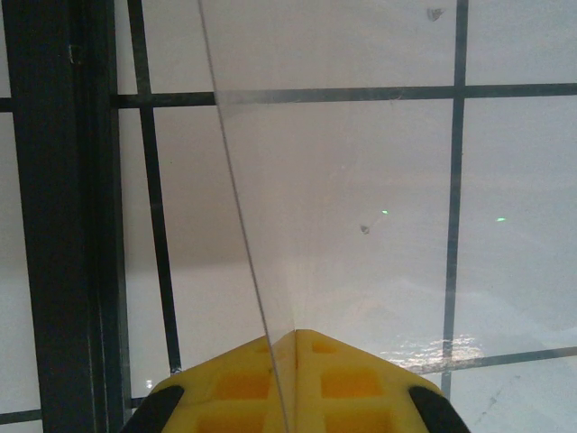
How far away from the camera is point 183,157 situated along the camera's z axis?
110mm

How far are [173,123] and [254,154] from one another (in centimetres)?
2.6

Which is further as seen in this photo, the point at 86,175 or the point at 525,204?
the point at 525,204

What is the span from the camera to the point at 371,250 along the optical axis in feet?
0.400

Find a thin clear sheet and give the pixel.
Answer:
[239,207]

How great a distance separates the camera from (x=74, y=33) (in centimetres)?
9.5

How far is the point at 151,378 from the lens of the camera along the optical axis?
0.401 feet

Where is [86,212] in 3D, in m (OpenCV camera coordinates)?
(-0.058, -0.002, 0.102)

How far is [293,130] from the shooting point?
11.1 centimetres

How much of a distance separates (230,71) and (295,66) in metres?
0.020

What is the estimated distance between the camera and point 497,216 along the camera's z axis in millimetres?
126

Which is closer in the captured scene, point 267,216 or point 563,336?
point 267,216

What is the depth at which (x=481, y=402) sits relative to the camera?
0.460 feet

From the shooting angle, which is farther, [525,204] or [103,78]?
[525,204]

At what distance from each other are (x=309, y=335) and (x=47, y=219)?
0.263ft

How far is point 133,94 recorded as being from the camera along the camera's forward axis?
0.344 ft

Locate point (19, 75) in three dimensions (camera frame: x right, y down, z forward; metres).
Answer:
(-0.071, -0.038, 0.094)

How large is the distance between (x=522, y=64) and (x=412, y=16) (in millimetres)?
41
